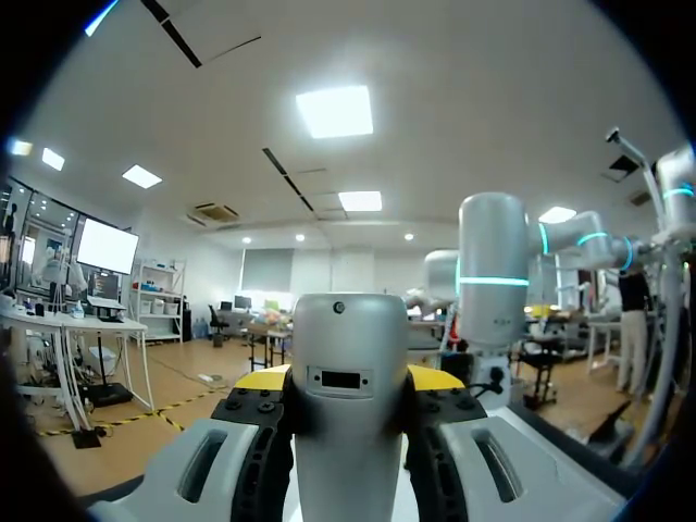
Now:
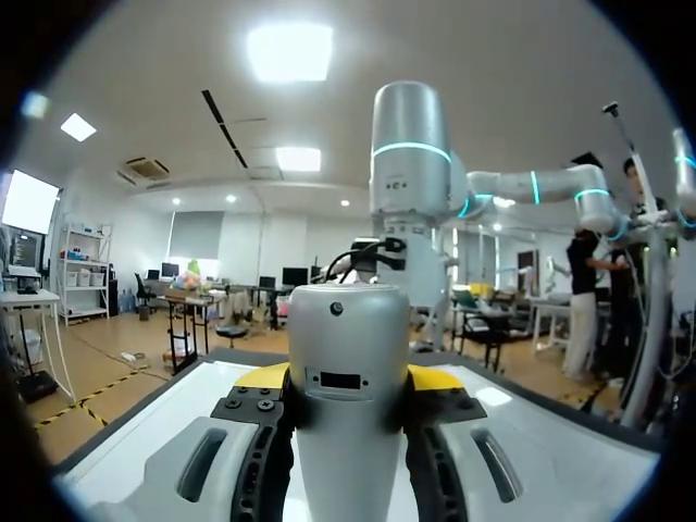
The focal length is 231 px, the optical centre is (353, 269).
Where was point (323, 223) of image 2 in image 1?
[389, 256]
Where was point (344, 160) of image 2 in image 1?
[402, 199]
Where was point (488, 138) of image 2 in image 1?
[529, 162]
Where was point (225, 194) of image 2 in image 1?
[294, 233]
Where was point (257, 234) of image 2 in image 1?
[327, 268]
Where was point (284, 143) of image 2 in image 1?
[345, 188]
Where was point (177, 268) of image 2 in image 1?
[250, 300]
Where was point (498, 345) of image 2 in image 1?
[549, 367]
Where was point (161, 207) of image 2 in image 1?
[232, 245]
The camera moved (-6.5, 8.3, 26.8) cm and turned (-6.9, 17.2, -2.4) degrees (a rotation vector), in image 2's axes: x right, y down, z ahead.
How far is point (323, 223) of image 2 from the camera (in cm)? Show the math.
In image 1: (389, 256)
Lens distortion: small
With the camera's turn undone = (389, 256) rotated by (6.9, -17.2, 2.4) degrees = (320, 228)
Shift in y = 228 − 223 = 5 px, too small to triangulate
Estimated depth ≈ 486.7 cm
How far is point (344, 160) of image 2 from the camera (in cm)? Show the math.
In image 1: (402, 199)
Lens distortion: too large to triangulate
Estimated depth ≈ 301.4 cm
